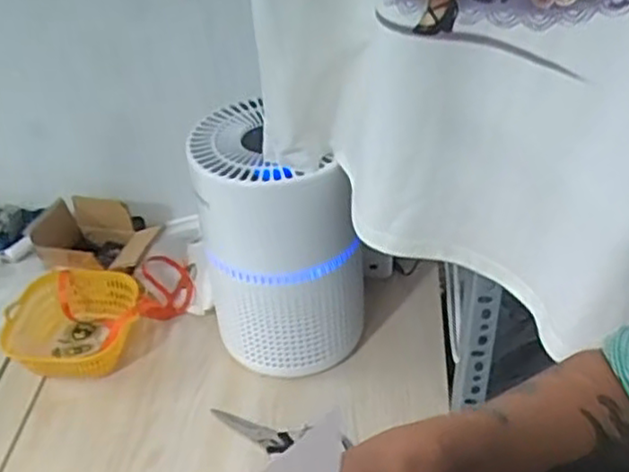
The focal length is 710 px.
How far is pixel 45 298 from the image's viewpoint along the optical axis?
0.983m

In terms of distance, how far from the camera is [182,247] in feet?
3.692

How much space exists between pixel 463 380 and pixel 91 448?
1.492 feet

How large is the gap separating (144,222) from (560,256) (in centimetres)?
78.7

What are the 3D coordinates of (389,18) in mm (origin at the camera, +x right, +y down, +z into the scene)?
(56, -162, 531)

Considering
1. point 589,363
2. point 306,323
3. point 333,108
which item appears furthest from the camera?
point 306,323

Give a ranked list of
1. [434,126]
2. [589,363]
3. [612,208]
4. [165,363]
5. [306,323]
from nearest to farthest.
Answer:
1. [589,363]
2. [612,208]
3. [434,126]
4. [306,323]
5. [165,363]

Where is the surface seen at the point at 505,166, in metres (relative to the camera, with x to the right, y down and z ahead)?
(0.147, -0.054, 0.555)

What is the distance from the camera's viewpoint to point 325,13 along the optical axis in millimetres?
612

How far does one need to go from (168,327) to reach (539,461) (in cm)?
71.4

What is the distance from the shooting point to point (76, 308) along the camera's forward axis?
3.262 ft

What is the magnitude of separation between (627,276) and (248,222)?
38.4 cm

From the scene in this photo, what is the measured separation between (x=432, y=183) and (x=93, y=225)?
0.659m

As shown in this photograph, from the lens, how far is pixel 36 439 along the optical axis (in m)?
0.878

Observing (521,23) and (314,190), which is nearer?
(521,23)

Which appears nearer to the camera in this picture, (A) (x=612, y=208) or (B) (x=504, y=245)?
(A) (x=612, y=208)

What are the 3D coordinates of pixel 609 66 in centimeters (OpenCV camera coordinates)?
(19.0, -10.9, 46.8)

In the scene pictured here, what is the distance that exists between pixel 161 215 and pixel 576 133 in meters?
0.856

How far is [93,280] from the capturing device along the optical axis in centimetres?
99.0

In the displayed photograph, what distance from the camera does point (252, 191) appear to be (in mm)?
722

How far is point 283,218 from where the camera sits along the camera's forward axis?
0.764 m

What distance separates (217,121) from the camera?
2.650 ft

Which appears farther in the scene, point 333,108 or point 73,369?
point 73,369
